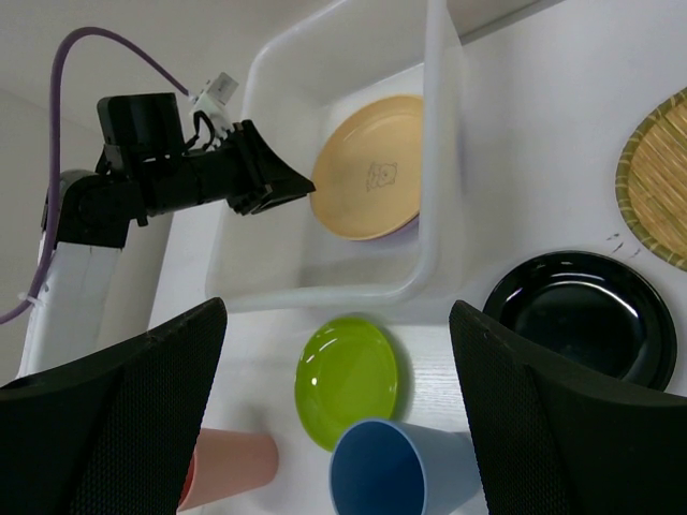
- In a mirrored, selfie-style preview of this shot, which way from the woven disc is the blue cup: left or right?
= right
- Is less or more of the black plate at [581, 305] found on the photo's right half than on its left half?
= more
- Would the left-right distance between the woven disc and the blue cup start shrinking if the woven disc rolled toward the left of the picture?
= yes
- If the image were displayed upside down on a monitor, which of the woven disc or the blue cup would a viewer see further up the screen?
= the blue cup
